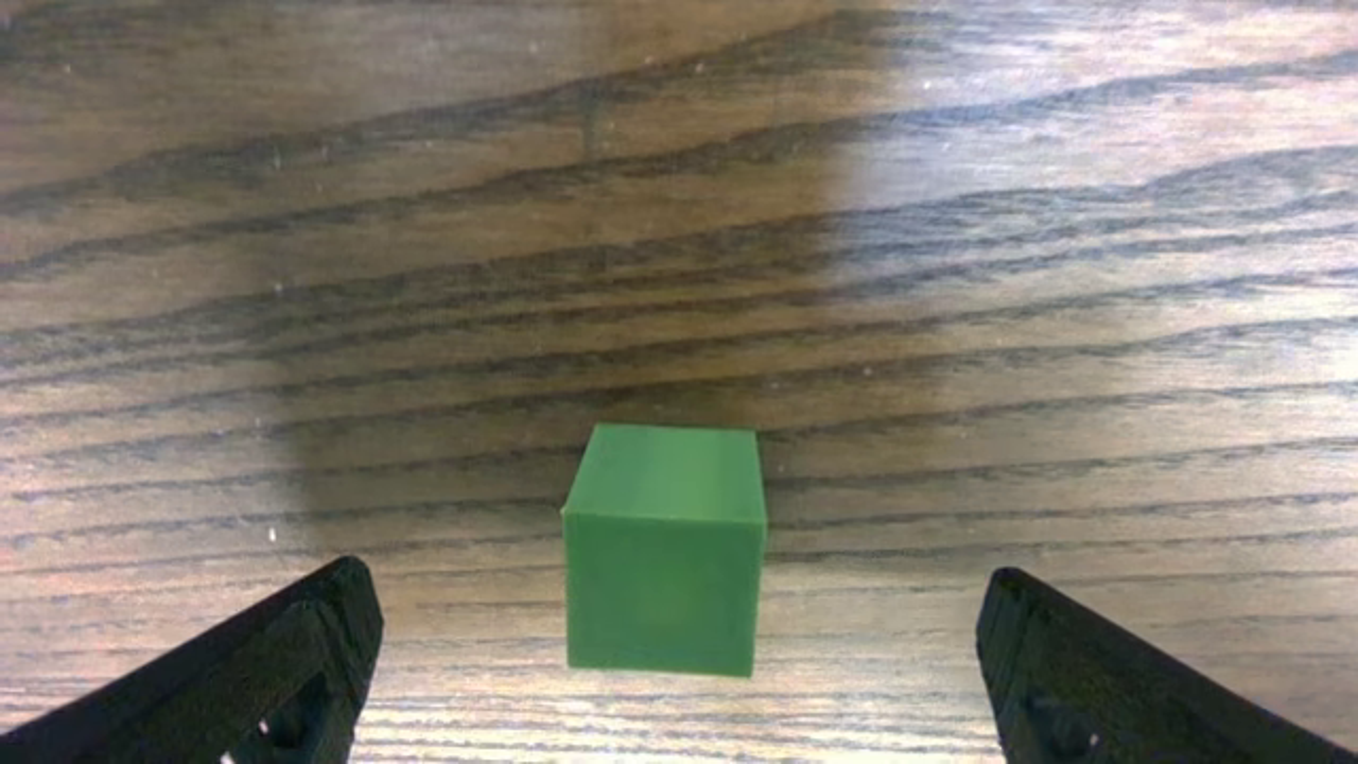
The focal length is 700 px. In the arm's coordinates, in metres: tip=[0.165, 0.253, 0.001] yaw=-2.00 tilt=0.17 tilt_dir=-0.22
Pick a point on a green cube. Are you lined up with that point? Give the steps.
Green cube: at (663, 550)
Going straight down, the gripper lands at: (677, 602)
Error right in the image: about -0.002 m
Error up in the image: about 0.013 m
Image right, in the arm's axes = (cos(yaw), sin(yaw)) = (cos(-2.00), sin(-2.00)) = (-0.416, -0.909)
Image up, in the arm's axes = (-sin(yaw), cos(yaw)) = (0.909, -0.416)
Move = error right * image right + error up * image up = -0.002 * (-0.416, -0.909) + 0.013 * (0.909, -0.416) = (0.013, -0.004) m
Goal = tip + move = (0.165, 0.253) + (0.013, -0.004) = (0.178, 0.249) m
Length of the move = sqrt(0.013^2 + (-0.004)^2) = 0.014 m
Lined up (within 0.02 m)? 0.014 < 0.02, so yes
